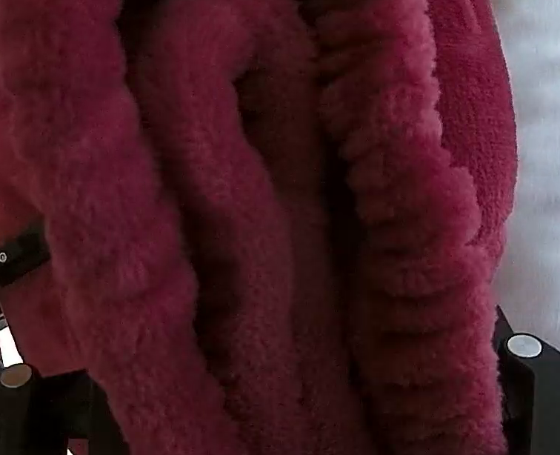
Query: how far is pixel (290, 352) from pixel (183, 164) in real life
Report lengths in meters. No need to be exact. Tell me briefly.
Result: The distance of pixel (183, 164) from pixel (290, 352) is about 0.04 m.
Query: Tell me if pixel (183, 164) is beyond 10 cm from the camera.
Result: nope
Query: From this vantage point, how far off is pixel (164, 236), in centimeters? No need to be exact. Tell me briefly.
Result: Along the camera's viewing axis, pixel (164, 236) is 7 cm out.
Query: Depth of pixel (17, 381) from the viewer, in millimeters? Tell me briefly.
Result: Pixel (17, 381) lies at roughly 85 mm from the camera.
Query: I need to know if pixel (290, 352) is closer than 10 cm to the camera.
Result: yep
